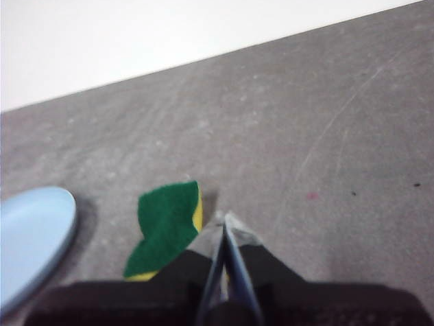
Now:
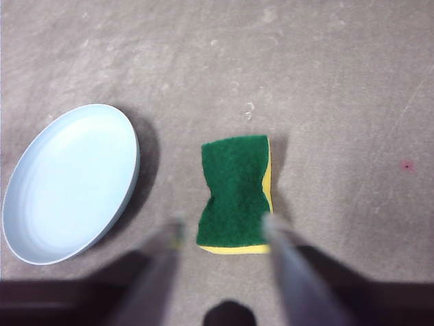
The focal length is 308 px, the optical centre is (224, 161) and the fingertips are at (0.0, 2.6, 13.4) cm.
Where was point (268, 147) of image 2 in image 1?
[198, 191]
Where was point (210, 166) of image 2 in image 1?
[144, 211]
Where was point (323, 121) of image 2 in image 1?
[245, 178]
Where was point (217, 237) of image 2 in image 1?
[145, 263]
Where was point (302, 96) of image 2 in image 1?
[228, 165]
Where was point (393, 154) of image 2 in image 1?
[300, 190]
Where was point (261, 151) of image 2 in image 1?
[192, 192]
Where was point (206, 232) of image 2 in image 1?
[134, 262]
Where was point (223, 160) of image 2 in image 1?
[158, 202]
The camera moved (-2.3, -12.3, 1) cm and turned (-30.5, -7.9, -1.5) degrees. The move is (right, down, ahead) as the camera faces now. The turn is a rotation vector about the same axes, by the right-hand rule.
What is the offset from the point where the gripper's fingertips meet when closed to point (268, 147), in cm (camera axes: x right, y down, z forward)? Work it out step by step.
In image 1: (198, 191)
Lens distortion: small
Corrected for the turn = (198, 191) rotated by (30.5, 7.9, 1.5) degrees = (243, 17)
Disparity in y = 17 − 147 = -130 px
Pixels from centre = 17 − 161 = -144 px
Depth = (focal length × move down − pixels from centre × move ahead) / disparity = (308 × (-12.3) − (-144) × 1) / (-130) = (-3788.4 − (-144)) / (-130) = -3644.4 / (-130) = 28.0 cm
Right of the camera = (x − centre x) × depth / focal length = (268 − 224) × 28.0 / 308 = 4.0 cm
Down from the camera = (y − centre y) × depth / focal length = (147 − 161) × 28.0 / 308 = -1.3 cm
From the fingertips = (right, down, depth) − fingertips = (4.0, -1.3, 28.0) − (0.0, 2.6, 13.4) = (4.0, -3.9, 14.6) cm
If I closed now, would that point be between the fingertips? no
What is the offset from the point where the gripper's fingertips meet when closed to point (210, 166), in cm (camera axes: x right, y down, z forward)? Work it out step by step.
In image 1: (144, 211)
Lens distortion: small
Corrected for the turn = (144, 211) rotated by (30.5, 7.9, 1.5) degrees = (187, 40)
Disparity in y = 40 − 166 = -126 px
Pixels from centre = 40 − 161 = -121 px
Depth = (focal length × move down − pixels from centre × move ahead) / disparity = (308 × (-12.3) − (-121) × 1) / (-126) = (-3788.4 − (-121)) / (-126) = -3667.4 / (-126) = 29.1 cm
Right of the camera = (x − centre x) × depth / focal length = (210 − 224) × 29.1 / 308 = -1.3 cm
Down from the camera = (y − centre y) × depth / focal length = (166 − 161) × 29.1 / 308 = 0.5 cm
From the fingertips = (right, down, depth) − fingertips = (-1.3, 0.5, 29.1) − (0.0, 2.6, 13.4) = (-1.3, -2.1, 15.7) cm
If I closed now, would that point be between the fingertips? no
